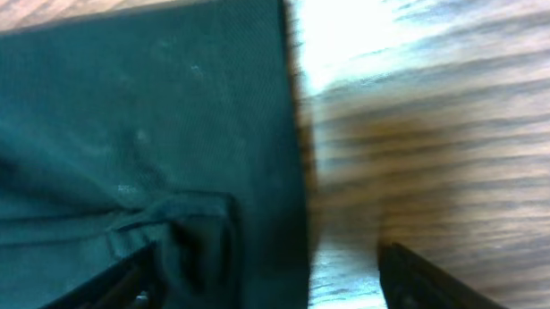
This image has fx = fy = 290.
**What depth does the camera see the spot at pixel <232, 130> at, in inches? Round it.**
Roughly 4 in

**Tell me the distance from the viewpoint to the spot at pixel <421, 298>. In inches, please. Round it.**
Roughly 3 in

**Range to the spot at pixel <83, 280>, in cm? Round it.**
Roughly 13 cm

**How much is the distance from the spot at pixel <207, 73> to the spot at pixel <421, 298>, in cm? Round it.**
Roughly 9 cm

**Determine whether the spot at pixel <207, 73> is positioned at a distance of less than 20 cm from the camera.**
Yes

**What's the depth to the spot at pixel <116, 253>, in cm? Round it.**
Roughly 12 cm

